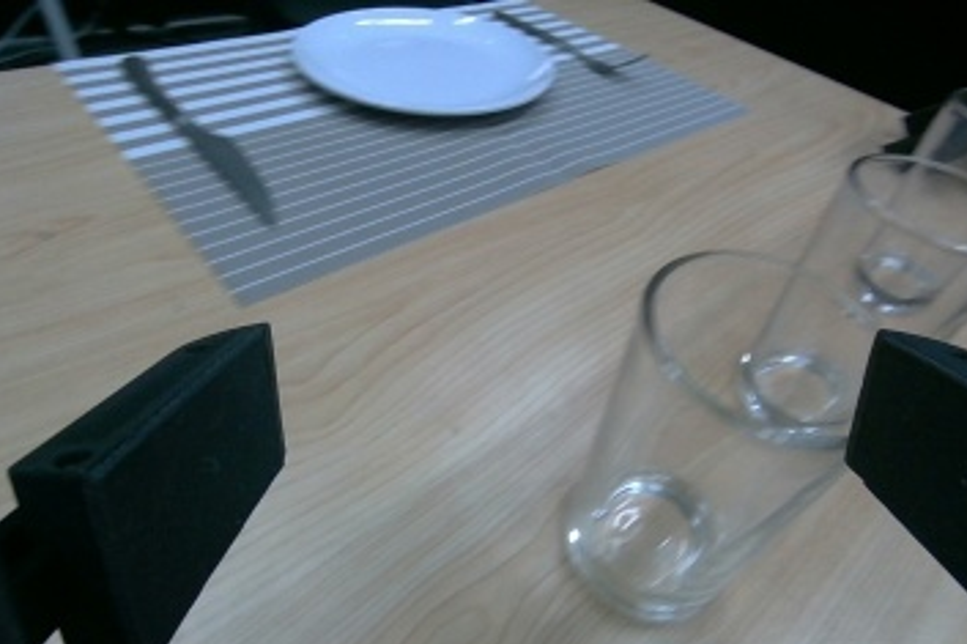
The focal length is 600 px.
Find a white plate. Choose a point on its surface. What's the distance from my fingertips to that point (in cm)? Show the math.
Where the fingertips would meet: pixel (560, 368), depth ≈ 11.4 cm
White plate: pixel (439, 61), depth ≈ 48.7 cm
Ahead = object depth − fingertip depth = 48.7 − 11.4 = 37.3 cm
Right of the fingertips ≈ -6.7 cm
Down from the fingertips ≈ -22.7 cm
Straight-line distance = √(ahead² + right² + down²) = √(37.3² + (-6.7)² + (-22.7)²) = 44.2 cm
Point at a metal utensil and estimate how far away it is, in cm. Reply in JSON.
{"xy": [217, 149], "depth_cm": 36.6}
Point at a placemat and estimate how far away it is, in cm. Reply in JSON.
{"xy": [379, 176], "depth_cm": 36.8}
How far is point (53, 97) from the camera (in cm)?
38.8
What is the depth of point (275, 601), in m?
0.188
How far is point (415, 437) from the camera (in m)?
0.238
